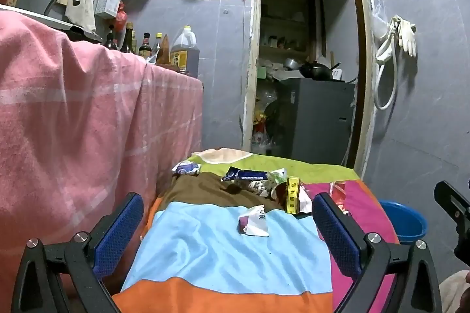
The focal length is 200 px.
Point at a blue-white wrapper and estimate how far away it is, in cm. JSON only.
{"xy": [186, 169], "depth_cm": 41.2}
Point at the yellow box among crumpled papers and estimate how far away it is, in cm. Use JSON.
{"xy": [293, 194], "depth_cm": 30.1}
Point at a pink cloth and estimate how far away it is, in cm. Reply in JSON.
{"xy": [61, 119], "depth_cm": 12.0}
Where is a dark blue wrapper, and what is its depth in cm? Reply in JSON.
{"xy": [243, 175], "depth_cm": 39.3}
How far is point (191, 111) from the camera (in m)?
0.659
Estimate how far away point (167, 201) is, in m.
0.325
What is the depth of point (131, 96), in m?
0.244
